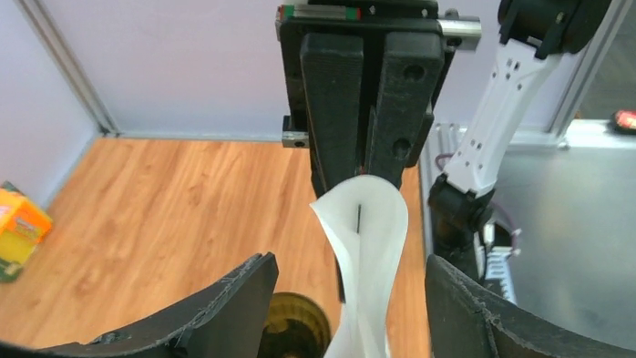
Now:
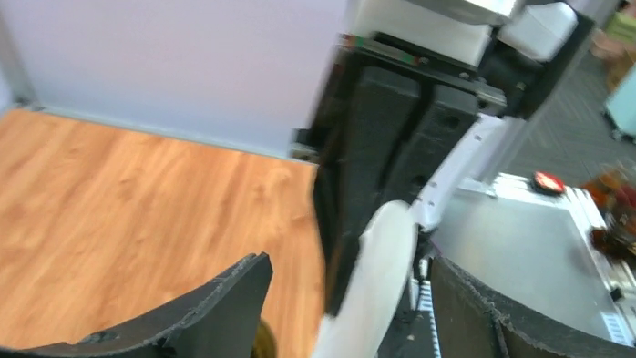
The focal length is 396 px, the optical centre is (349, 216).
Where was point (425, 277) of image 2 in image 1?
[491, 243]
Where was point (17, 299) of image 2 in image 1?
[118, 302]
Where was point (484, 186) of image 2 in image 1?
[554, 137]
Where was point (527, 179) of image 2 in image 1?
[608, 122]
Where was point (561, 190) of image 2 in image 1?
out of view
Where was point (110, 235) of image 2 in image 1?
[186, 238]
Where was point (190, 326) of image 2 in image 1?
on the gripper
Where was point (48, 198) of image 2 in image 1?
[133, 212]
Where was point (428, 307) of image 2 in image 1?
[499, 275]
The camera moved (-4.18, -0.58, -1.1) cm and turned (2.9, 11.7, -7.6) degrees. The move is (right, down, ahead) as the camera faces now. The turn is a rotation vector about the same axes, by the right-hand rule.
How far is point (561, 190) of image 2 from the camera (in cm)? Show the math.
Same point in image 1: out of view, so can't triangulate
Estimated depth ≈ 96.3 cm
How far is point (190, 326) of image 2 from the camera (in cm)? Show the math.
Same point in image 1: it moves with the camera, so can't triangulate
Estimated depth ≈ 8.1 cm
